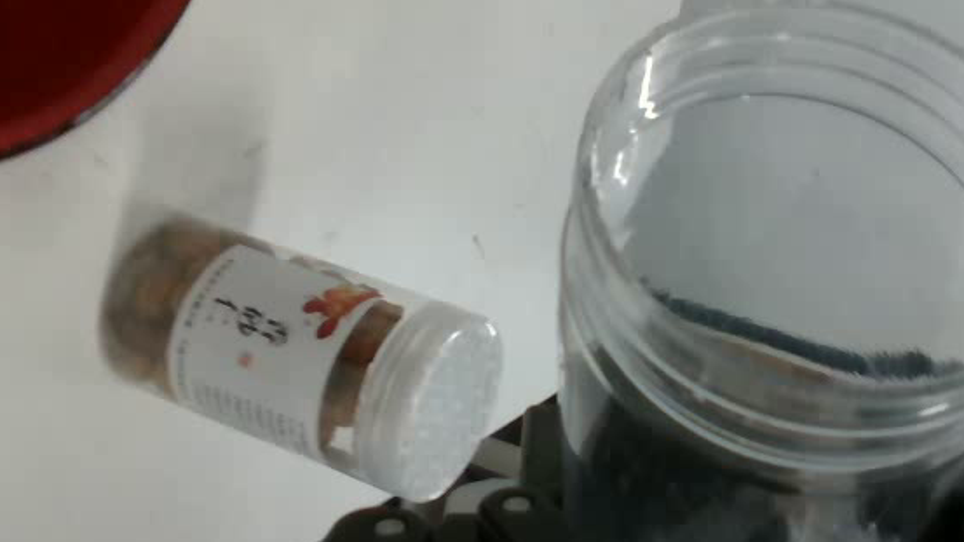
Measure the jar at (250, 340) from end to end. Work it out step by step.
Actual size: about 13.3 cm
Endpoints: (107, 291), (486, 421)
Apparent size = sqrt((486 - 107)^2 + (421 - 291)^2) = 401 px
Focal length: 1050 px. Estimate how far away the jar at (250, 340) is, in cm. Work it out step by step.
Distance = focal length * actual size / apparent size = 1050 * 13.3 / 401 = 34.8 cm
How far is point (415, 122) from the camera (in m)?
0.495
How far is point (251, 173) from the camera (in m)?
0.400
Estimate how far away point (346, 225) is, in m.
0.468
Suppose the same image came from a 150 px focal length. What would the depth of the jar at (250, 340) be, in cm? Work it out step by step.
Distance = focal length * actual size / apparent size = 150 * 13.3 / 401 = 5.0 cm
